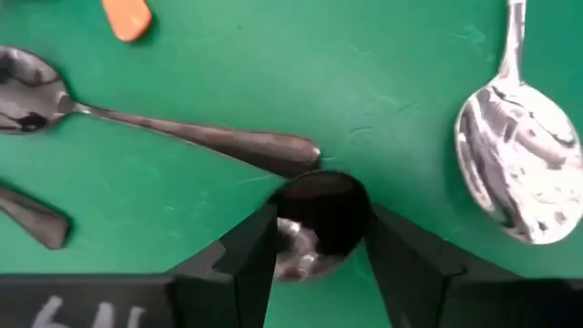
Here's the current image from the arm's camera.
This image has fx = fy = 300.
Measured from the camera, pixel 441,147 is 105mm away.
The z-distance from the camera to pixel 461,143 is 96mm.
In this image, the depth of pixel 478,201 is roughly 92mm.
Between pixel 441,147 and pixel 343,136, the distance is 35mm.
